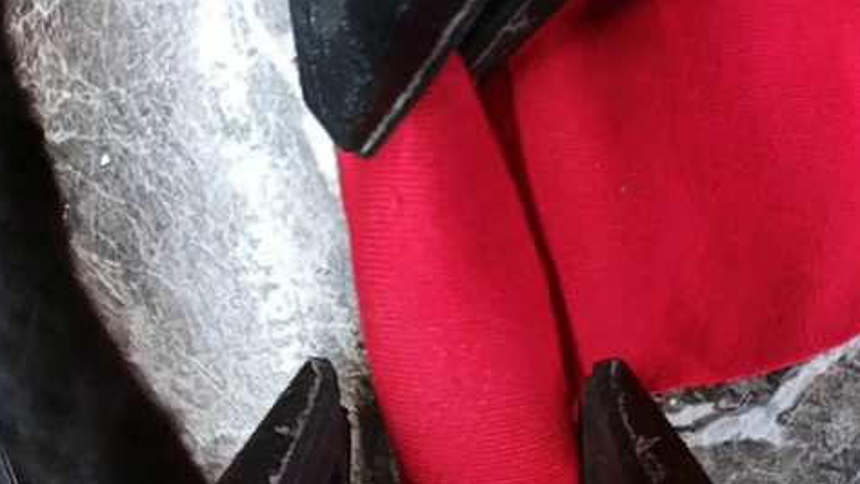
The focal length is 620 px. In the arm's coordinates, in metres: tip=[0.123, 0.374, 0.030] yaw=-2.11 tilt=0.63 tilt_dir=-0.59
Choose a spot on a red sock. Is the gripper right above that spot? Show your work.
Red sock: at (777, 137)
Where the gripper would land: (466, 396)
Offset right in the picture ≈ 0.051 m
Offset up in the picture ≈ 0.037 m
Picture right, in the arm's axes = (cos(yaw), sin(yaw)) = (cos(-2.11), sin(-2.11)) = (-0.513, -0.858)
Picture up, in the arm's axes = (-sin(yaw), cos(yaw)) = (0.858, -0.513)
Move = offset right * picture right + offset up * picture up = 0.051 * (-0.513, -0.858) + 0.037 * (0.858, -0.513) = (0.006, -0.063) m
Goal = tip + move = (0.123, 0.374) + (0.006, -0.063) = (0.129, 0.311) m
Length of the move = sqrt(0.006^2 + (-0.063)^2) = 0.063 m
Lined up (within 0.02 m)? 0.063 >= 0.02, so no
